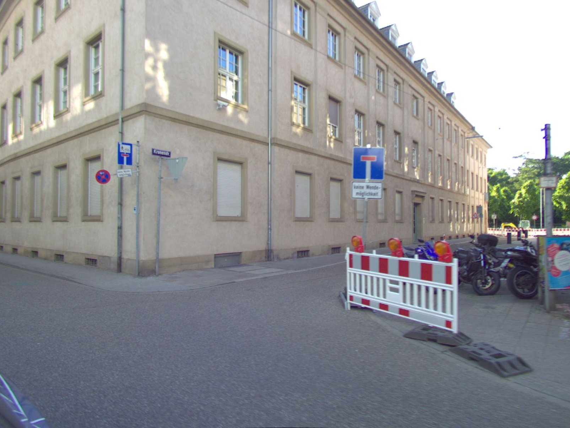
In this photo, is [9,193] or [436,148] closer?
[9,193]

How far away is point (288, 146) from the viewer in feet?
50.0

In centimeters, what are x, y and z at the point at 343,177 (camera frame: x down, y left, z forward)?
(-190, -315, 1902)

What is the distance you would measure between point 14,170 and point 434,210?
3045 centimetres

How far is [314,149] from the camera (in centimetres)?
1702

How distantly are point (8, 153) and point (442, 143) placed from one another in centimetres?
3405

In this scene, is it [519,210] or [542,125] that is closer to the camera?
[542,125]

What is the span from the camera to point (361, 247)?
20753 millimetres

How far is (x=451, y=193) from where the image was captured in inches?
1424

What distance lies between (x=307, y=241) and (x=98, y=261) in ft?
27.9

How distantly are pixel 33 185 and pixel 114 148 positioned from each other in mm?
8118

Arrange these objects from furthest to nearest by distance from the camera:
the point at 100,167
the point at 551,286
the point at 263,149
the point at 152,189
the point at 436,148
the point at 436,148, the point at 263,149, the point at 100,167, the point at 152,189, the point at 551,286

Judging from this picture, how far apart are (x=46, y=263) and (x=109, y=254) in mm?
5180

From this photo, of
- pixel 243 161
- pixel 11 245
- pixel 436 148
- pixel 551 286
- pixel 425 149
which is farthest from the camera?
pixel 436 148

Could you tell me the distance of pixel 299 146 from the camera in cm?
1597

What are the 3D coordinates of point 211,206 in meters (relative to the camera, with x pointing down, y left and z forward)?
(-0.26, 2.55, 12.44)

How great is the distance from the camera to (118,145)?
1155 centimetres

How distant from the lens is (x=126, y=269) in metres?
11.0

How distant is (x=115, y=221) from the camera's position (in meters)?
11.6

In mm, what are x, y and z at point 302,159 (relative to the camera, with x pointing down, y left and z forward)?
(-2421, -813, 16258)

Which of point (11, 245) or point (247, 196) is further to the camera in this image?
point (11, 245)

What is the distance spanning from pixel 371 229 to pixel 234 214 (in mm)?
10838

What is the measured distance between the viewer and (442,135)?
34424mm
